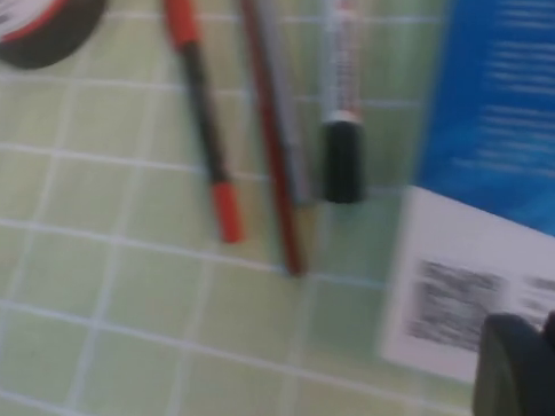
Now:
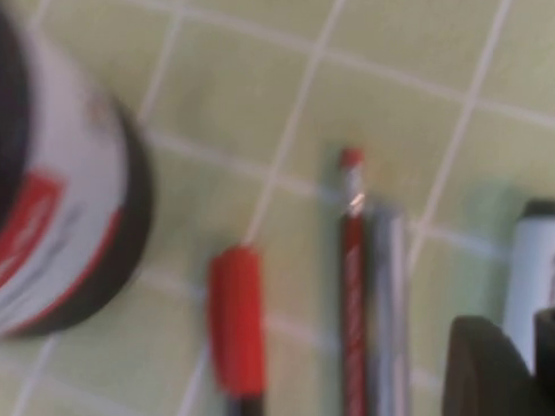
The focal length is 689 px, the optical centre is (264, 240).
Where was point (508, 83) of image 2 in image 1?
out of view
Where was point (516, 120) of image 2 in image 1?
out of view
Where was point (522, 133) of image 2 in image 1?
out of view
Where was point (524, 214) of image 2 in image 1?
out of view
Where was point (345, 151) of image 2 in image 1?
out of view
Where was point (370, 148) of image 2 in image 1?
out of view
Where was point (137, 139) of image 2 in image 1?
out of view
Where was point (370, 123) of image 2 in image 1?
out of view
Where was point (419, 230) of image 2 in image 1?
out of view
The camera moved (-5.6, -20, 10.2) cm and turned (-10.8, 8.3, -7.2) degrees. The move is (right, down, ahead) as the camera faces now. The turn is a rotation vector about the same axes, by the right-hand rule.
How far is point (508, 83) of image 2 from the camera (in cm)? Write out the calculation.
Same point in image 1: out of view, so can't triangulate
Estimated depth ≈ 20.4 cm
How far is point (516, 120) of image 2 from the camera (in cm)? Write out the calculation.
Same point in image 1: out of view, so can't triangulate
Estimated depth ≈ 20.2 cm
